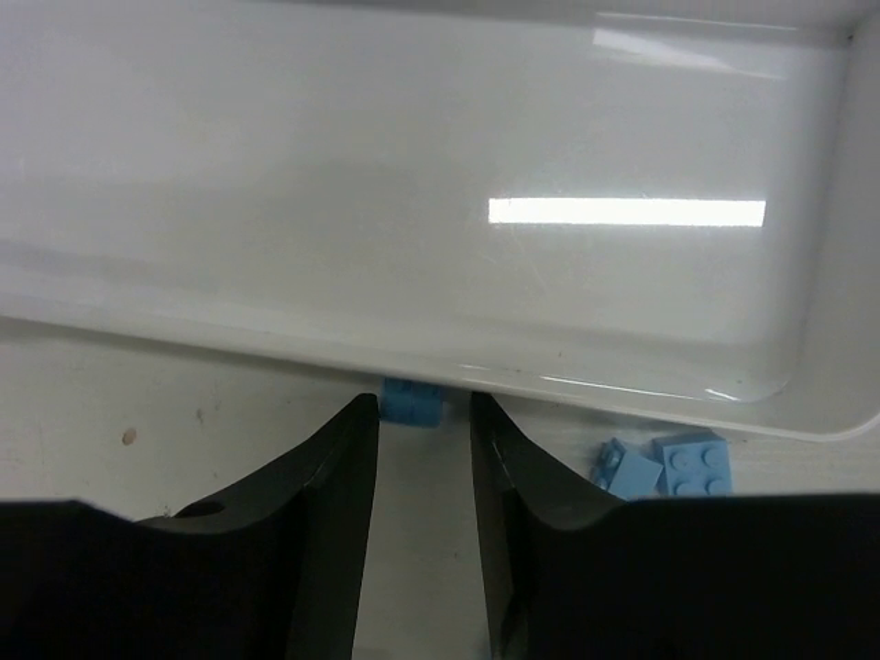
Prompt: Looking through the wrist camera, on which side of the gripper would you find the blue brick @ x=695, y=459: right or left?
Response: right

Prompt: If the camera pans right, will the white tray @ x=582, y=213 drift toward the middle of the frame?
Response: yes

